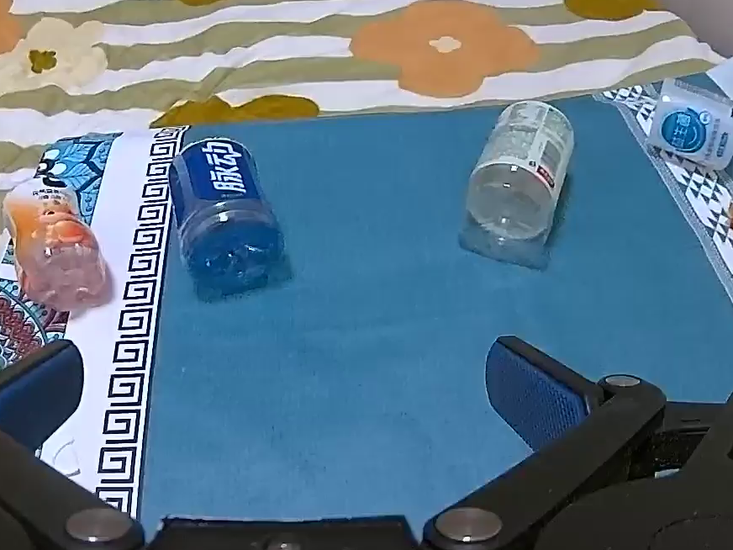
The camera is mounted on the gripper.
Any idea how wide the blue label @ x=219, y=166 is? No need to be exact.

Around 42 mm across.

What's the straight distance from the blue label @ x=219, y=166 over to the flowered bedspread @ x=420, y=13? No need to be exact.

Around 700 mm.

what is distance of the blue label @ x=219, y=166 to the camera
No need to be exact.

It's 397 mm away.

